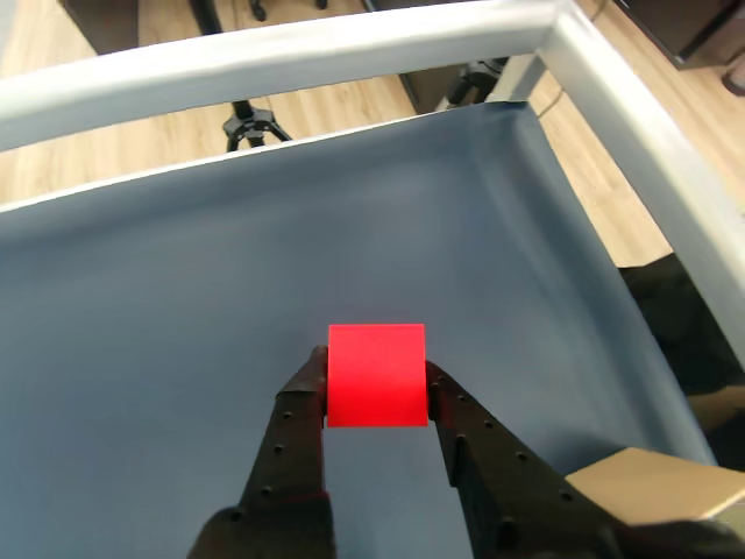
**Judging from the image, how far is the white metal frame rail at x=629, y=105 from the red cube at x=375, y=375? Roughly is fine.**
Looks like 255 mm.

